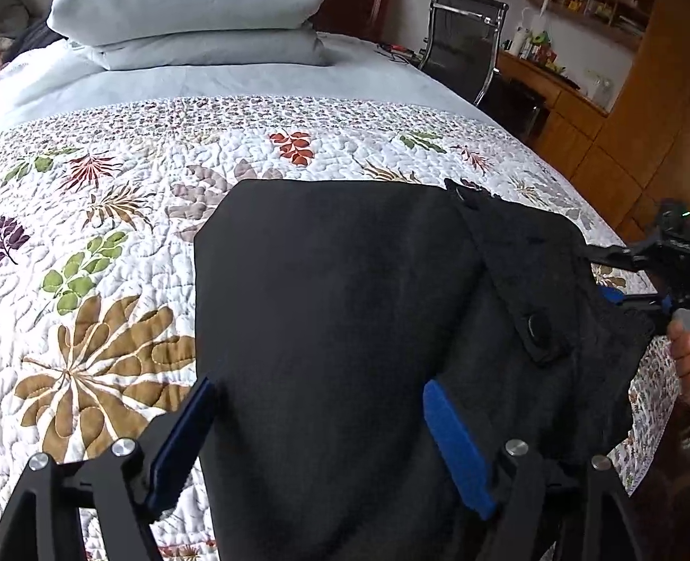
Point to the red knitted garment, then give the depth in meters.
I can't find the red knitted garment in this picture.
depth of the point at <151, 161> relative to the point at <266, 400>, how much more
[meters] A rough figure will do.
Estimated 0.23 m.
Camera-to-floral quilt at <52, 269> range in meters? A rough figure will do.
I'd estimate 0.20 m.
